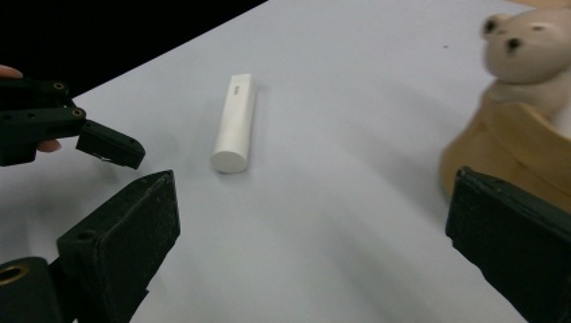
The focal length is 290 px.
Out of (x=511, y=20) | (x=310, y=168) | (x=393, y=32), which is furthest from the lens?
(x=393, y=32)

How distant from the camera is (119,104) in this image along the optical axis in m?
0.288

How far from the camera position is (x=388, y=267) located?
6.05 inches

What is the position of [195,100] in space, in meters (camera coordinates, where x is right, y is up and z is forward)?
(-0.082, 0.056, 0.270)

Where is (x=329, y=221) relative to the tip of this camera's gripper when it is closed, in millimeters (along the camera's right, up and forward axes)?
(18, -29, 63)

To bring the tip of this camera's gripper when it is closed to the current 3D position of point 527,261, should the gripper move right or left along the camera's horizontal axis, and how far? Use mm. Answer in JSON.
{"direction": "right", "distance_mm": 46}

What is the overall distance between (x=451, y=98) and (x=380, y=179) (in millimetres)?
92

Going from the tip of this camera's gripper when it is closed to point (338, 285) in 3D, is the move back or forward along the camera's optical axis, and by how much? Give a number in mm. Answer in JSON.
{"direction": "forward", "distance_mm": 40}

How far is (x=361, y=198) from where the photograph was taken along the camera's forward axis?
18.0cm

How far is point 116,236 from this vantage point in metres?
0.061

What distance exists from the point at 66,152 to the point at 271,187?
0.635 feet

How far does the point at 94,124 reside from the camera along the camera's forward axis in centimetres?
19.0

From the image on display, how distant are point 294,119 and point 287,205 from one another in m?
0.077

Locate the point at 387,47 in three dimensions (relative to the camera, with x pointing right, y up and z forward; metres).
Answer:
(0.094, 0.105, 0.269)

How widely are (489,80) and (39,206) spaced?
1.172 ft

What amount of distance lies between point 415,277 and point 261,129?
0.146 m

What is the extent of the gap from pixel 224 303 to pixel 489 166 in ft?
0.478

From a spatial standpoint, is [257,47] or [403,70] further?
[257,47]

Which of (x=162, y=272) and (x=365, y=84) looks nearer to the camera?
(x=162, y=272)

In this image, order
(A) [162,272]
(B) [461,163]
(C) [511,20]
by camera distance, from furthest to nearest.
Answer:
(A) [162,272] → (B) [461,163] → (C) [511,20]

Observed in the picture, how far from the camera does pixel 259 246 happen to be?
173 mm

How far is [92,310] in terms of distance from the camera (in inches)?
2.30

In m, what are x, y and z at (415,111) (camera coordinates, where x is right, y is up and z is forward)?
(0.097, 0.037, 0.217)

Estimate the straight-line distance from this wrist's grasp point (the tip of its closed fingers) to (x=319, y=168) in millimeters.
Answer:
88

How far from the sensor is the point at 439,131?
201 millimetres

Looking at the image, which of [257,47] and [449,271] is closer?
[449,271]

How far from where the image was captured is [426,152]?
19.3 centimetres
